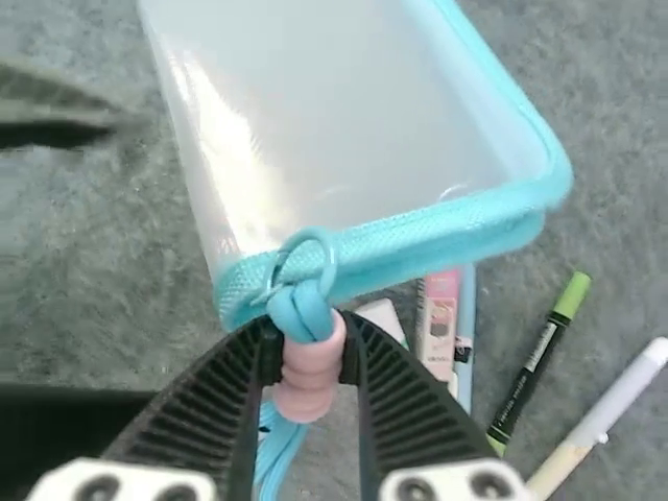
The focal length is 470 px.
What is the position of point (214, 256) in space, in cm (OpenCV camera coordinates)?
(-6.5, 0.3, 23.5)

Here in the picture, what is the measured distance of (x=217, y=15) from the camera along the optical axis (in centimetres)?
24.0

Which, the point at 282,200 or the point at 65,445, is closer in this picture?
the point at 65,445

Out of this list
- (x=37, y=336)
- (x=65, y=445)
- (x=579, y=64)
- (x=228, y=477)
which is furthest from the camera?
(x=579, y=64)

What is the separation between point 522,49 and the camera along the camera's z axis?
27.2 centimetres

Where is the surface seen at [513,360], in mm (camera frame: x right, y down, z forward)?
(92, 60, 257)

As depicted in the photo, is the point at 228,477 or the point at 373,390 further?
the point at 373,390

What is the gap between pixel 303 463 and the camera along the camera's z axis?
0.242 m

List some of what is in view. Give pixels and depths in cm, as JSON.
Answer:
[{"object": "pouch", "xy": [344, 125], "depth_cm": 23.1}, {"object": "green pen", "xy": [543, 350], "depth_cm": 25.6}]

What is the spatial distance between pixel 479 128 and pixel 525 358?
126 mm

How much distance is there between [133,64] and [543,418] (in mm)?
282

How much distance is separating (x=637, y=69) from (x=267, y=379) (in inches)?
11.40

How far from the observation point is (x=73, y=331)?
23.1cm

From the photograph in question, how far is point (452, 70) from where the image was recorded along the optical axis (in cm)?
24.9

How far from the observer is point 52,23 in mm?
229

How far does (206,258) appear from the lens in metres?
0.237

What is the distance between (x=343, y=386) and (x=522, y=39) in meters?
0.220

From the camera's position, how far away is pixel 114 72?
9.13 inches
